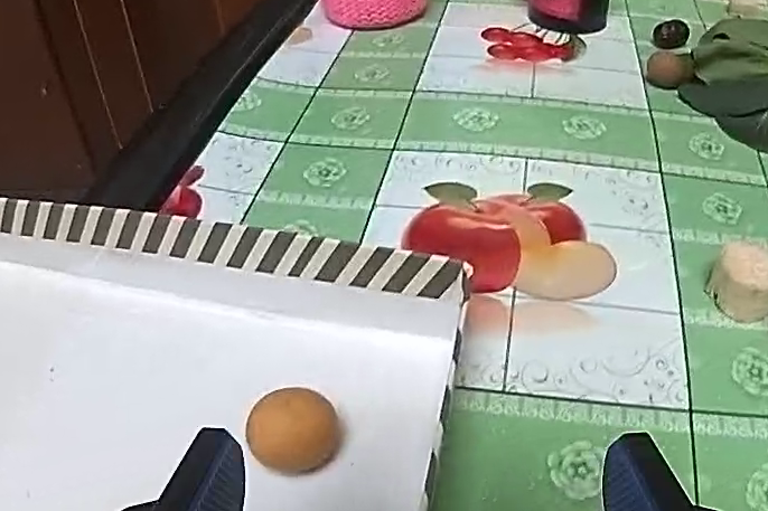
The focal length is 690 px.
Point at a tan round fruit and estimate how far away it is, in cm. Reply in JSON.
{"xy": [296, 435], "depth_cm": 19.6}
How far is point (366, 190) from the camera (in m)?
0.325
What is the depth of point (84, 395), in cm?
22.6
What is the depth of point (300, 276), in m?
0.242
